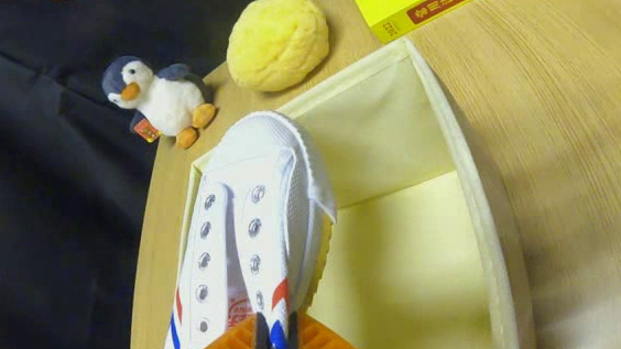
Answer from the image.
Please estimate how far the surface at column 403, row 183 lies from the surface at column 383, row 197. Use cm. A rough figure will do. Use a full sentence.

From the surface at column 403, row 183 to the surface at column 383, row 197 it is 3 centimetres.

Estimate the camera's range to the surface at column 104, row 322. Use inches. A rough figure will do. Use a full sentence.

Looking through the camera, the surface at column 104, row 322 is about 32 inches away.

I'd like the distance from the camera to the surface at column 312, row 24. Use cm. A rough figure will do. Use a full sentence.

The surface at column 312, row 24 lies at roughly 44 centimetres from the camera.

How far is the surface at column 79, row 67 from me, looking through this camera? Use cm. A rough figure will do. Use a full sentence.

The range from the camera to the surface at column 79, row 67 is 79 centimetres.

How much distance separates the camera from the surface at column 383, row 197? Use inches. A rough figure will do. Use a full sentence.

The distance between the lens and the surface at column 383, row 197 is 13 inches.

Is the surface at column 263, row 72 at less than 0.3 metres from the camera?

no

